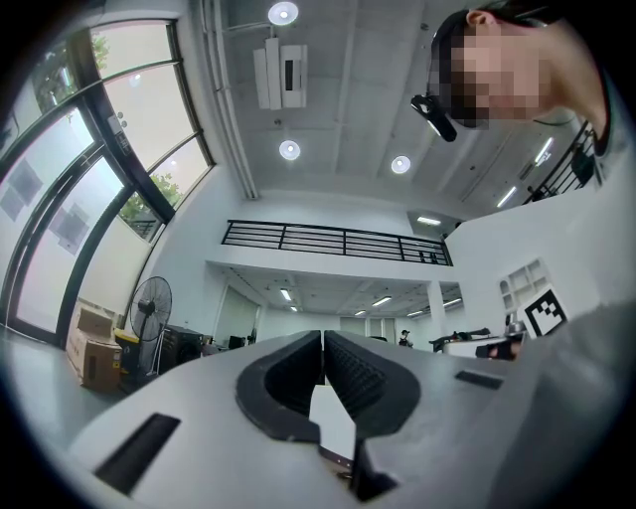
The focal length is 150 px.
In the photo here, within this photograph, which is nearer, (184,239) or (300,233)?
(184,239)

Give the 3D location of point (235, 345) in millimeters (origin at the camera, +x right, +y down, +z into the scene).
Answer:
(-2595, 2790, 3799)

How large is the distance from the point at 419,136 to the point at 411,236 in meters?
3.137

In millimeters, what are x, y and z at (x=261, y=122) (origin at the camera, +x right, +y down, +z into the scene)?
(-1620, -3706, 3212)

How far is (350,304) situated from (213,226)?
5257 mm

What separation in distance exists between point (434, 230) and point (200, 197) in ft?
25.378

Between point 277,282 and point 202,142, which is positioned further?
point 277,282

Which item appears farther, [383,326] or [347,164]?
[383,326]

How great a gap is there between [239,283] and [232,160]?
3.706m

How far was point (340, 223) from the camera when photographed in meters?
3.874

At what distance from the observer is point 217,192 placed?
302.7 centimetres

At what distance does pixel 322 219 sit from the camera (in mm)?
3917

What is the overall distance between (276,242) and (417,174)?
537.1 centimetres

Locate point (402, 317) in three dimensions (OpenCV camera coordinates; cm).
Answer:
(462.8, 350.8, 730.8)

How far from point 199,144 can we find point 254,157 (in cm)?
200.2

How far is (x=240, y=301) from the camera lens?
490.6cm

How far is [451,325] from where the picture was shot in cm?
461.7

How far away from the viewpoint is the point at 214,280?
3274 millimetres

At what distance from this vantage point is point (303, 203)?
4.218 metres

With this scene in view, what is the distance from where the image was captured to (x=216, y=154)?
2750 millimetres

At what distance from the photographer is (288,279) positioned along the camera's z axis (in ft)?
12.717

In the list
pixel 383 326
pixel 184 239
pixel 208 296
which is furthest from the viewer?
pixel 383 326

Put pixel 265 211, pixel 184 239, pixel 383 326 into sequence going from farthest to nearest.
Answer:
1. pixel 383 326
2. pixel 265 211
3. pixel 184 239
